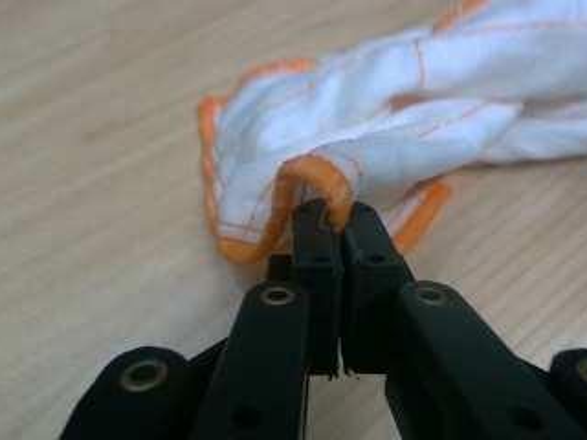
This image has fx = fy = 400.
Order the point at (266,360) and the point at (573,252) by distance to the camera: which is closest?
the point at (266,360)

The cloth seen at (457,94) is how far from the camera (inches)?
roughly 5.0 inches

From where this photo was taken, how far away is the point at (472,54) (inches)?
roughly 5.2 inches

